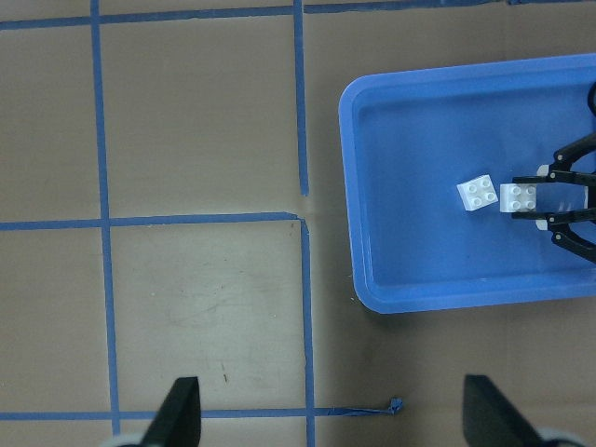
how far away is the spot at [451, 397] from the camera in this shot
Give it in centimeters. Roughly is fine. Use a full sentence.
The estimated depth of the spot at [451, 397] from the camera is 52 cm.
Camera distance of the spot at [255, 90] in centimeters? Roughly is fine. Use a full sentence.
The image puts the spot at [255, 90] at a depth of 51 cm.
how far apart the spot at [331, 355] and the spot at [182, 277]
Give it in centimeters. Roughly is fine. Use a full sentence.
The real-world distance between the spot at [331, 355] and the spot at [182, 277] is approximately 20 cm.
